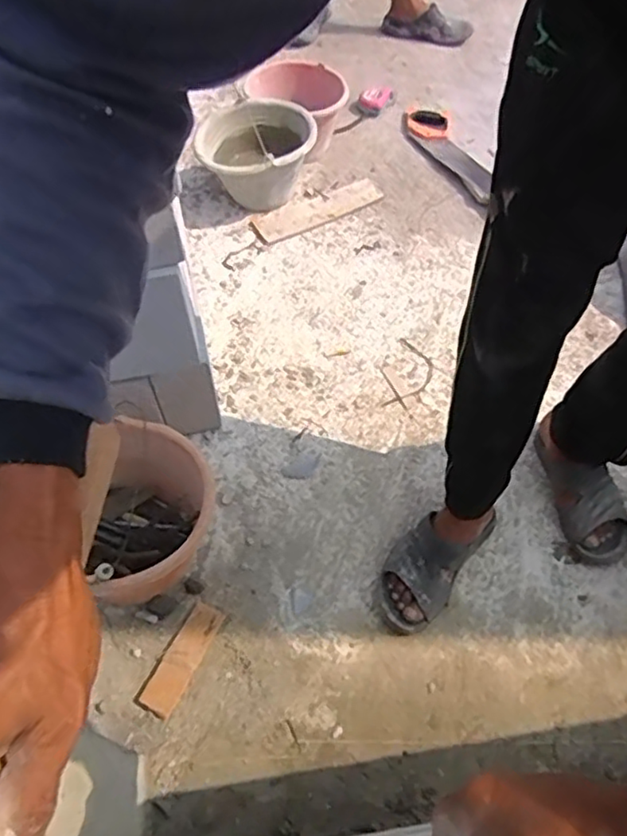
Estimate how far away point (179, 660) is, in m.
0.92
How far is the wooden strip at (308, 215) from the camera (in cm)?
148.0
